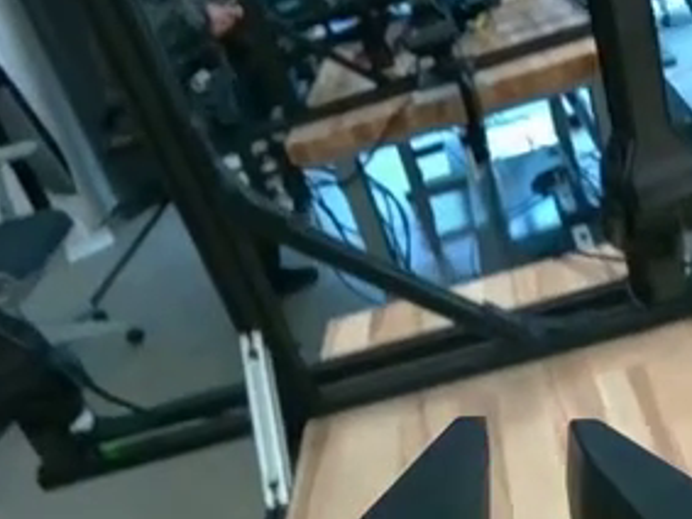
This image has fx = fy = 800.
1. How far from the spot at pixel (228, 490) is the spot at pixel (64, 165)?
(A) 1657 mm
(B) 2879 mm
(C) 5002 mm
B
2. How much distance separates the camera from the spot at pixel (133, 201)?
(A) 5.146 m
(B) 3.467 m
A
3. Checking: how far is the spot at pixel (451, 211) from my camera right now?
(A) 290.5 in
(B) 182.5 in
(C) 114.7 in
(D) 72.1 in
C
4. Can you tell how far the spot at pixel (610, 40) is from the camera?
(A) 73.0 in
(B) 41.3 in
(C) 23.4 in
C
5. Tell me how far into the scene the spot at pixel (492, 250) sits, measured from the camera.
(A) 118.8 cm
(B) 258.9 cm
B
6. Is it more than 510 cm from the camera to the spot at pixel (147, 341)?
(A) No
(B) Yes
A
